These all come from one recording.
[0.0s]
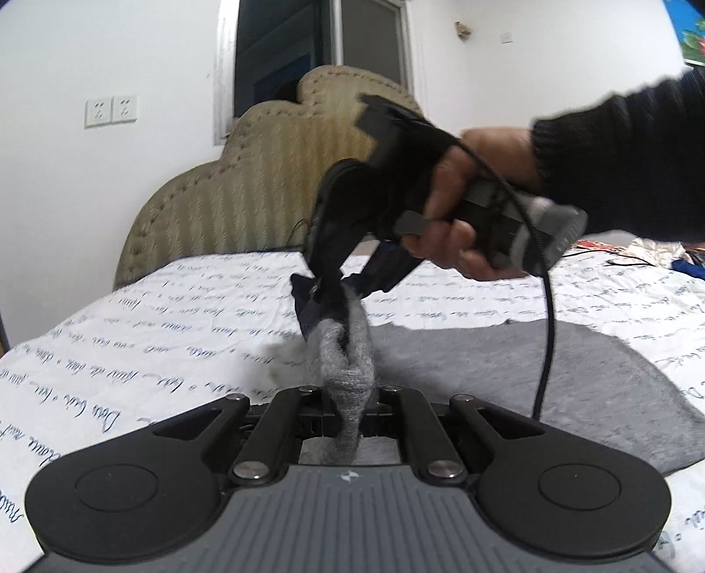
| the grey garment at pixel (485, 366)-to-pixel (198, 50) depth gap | 53.4 centimeters |
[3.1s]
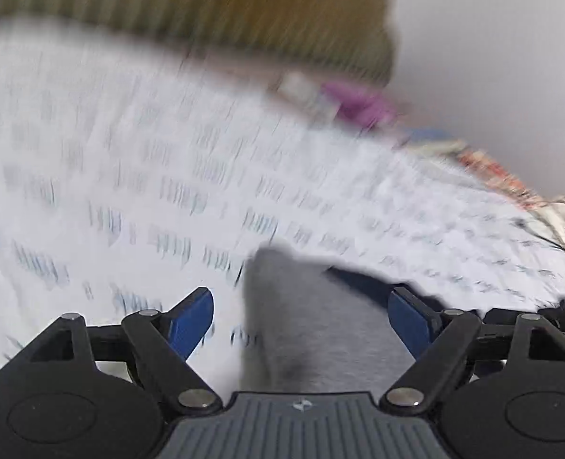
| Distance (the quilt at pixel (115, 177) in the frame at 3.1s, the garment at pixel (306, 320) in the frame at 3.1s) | 20.7 centimeters |
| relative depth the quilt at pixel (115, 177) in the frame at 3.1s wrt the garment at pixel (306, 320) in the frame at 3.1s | 6.5 centimeters |
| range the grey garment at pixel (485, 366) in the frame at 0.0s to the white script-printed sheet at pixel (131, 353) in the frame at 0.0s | 37.6 centimeters |
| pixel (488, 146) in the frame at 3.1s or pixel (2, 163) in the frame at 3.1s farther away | Pixel (488, 146) in the frame at 3.1s |
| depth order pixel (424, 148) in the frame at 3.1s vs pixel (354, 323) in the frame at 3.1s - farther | Pixel (424, 148) in the frame at 3.1s |
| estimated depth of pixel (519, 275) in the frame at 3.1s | 44.5 centimeters |
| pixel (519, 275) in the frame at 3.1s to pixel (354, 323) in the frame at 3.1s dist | 37.3 centimeters |
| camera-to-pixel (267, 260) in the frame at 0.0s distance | 72.7 centimeters |
